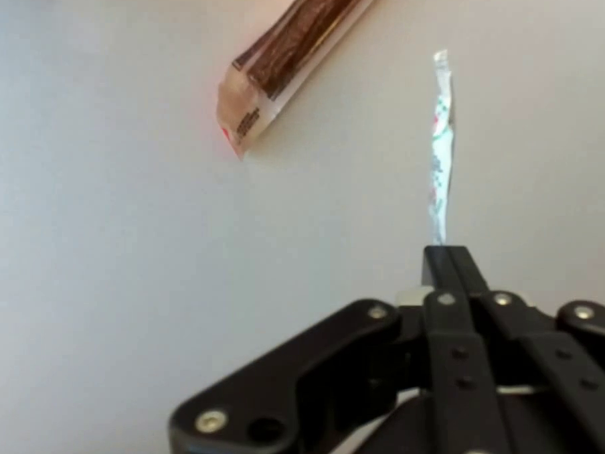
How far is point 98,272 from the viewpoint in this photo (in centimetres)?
25.8

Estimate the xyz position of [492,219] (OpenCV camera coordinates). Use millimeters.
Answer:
(127, -5, 318)

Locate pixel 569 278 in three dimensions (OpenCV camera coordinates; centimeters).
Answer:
(20.9, 4.1, 36.7)

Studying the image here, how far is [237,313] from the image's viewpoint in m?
0.29

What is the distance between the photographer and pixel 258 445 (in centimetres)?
8.8

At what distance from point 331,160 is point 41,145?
5.30 inches

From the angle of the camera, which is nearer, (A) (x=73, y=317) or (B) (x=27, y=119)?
(B) (x=27, y=119)

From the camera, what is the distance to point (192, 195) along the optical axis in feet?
0.83

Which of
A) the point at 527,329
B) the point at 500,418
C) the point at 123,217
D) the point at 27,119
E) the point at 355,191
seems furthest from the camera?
the point at 355,191

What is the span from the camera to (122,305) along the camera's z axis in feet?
0.89

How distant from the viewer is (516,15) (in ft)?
0.86

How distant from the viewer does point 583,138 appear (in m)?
0.31

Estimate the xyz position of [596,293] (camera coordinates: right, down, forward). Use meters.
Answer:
(0.244, 0.055, 0.385)

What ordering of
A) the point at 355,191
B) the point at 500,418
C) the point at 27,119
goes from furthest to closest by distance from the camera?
1. the point at 355,191
2. the point at 27,119
3. the point at 500,418

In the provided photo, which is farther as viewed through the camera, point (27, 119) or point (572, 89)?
point (572, 89)

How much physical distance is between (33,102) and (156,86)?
4.9cm

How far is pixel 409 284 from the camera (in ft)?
1.05

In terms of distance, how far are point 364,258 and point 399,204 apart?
1.56 inches

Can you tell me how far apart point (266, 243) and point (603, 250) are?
273mm

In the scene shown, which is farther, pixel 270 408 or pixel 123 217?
pixel 123 217

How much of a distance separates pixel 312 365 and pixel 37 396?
0.773ft

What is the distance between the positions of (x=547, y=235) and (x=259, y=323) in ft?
0.70

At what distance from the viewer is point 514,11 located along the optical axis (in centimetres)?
26.1
